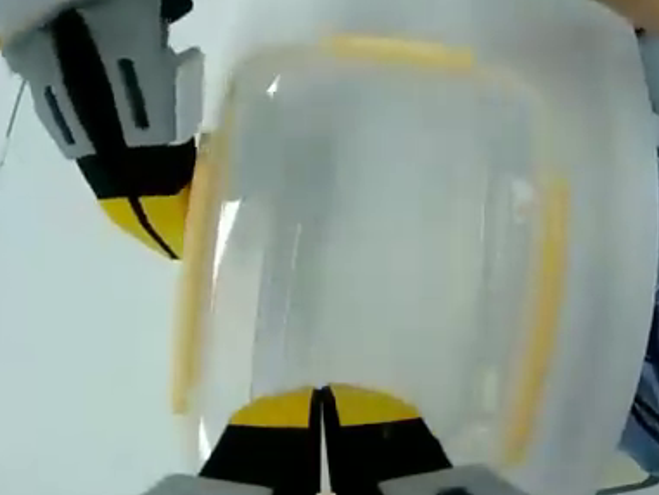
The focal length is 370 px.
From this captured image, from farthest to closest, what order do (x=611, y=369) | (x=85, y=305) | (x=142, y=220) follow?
1. (x=85, y=305)
2. (x=611, y=369)
3. (x=142, y=220)

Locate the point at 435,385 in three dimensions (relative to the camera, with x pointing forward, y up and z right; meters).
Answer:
(0.195, -0.080, 0.061)

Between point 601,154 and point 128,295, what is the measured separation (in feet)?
1.078

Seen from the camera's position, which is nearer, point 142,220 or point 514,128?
point 142,220

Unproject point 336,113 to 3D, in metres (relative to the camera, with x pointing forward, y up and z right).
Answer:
(0.206, 0.079, 0.004)

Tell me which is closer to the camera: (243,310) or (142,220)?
(142,220)

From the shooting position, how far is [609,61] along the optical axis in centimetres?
18.4

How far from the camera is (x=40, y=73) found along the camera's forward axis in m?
0.090

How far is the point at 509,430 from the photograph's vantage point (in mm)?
189

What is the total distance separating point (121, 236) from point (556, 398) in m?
0.306

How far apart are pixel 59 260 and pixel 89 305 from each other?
4.7 centimetres

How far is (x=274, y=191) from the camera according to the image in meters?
0.209

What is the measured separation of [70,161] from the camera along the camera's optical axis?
22.9cm

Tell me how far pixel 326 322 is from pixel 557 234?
14.8 centimetres

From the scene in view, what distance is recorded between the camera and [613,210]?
18.4 cm

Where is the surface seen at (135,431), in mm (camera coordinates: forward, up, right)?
(217, -139, -140)

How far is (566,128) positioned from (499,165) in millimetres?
59

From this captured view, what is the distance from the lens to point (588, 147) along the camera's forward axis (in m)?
0.187

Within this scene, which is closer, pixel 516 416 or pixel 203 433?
pixel 516 416

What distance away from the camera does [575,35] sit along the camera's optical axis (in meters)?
0.187

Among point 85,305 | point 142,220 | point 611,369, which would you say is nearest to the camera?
point 142,220

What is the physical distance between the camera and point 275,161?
0.209 m

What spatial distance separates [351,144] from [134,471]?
0.290 m
